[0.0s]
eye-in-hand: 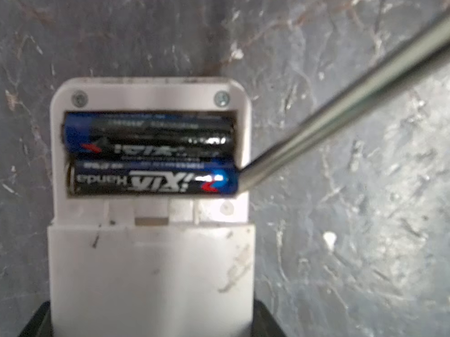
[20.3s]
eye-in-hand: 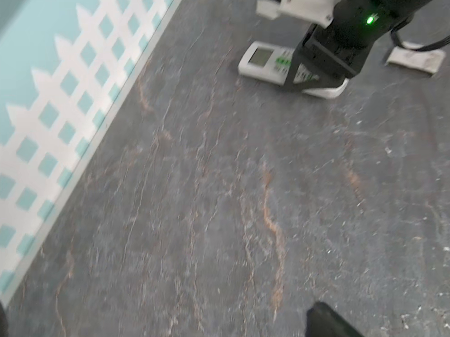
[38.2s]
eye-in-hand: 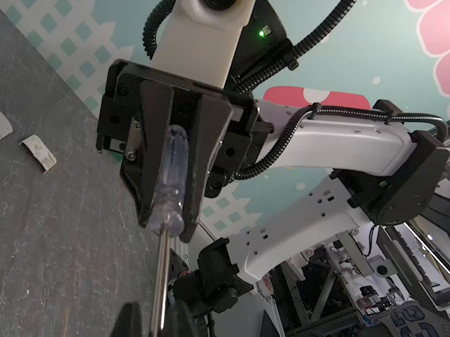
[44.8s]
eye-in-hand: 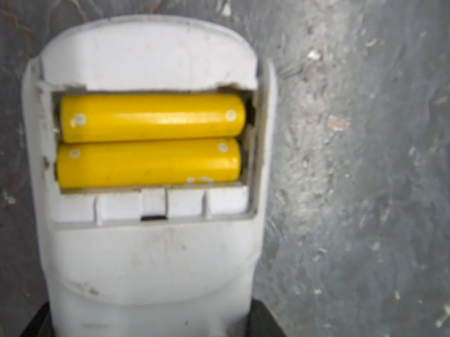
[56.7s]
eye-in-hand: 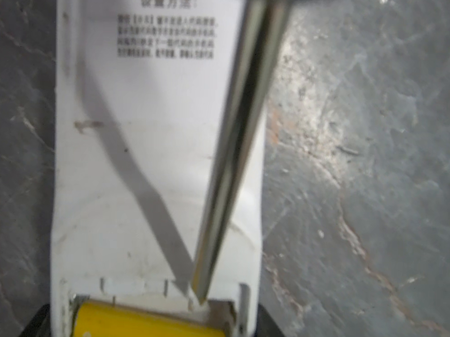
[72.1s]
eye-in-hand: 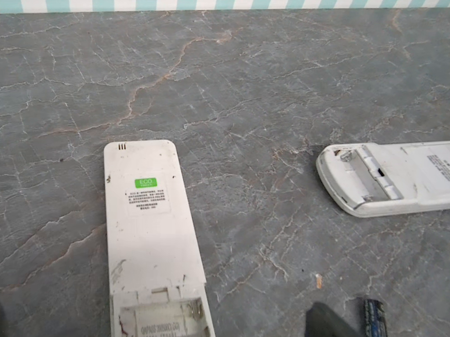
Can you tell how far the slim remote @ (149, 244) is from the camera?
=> About 180 mm
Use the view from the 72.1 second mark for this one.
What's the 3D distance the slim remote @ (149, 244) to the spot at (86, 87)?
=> About 165 mm
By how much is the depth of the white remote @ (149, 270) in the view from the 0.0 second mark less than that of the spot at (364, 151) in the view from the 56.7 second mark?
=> 30 mm
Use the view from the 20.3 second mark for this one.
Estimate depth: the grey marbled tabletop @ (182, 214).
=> About 430 mm
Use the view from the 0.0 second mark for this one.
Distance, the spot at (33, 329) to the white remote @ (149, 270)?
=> About 33 mm
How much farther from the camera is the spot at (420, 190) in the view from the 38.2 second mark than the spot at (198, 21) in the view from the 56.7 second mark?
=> 355 mm
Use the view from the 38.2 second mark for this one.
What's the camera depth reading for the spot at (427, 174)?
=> About 414 mm
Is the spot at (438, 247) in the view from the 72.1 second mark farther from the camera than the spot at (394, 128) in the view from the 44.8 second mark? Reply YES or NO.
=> YES
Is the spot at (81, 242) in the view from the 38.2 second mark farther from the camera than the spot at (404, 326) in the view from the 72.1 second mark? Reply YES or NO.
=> YES
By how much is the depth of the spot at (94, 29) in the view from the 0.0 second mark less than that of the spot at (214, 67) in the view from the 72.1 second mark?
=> 241 mm
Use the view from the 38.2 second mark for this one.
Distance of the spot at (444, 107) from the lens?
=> About 804 mm
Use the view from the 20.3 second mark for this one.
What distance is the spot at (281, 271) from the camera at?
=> About 391 mm
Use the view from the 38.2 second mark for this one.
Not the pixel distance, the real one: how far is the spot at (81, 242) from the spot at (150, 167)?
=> About 352 mm
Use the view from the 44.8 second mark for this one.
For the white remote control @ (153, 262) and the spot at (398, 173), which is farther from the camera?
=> The spot at (398, 173)
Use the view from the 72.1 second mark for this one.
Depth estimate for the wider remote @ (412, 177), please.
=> About 279 mm
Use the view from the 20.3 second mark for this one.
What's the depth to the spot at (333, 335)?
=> About 91 mm
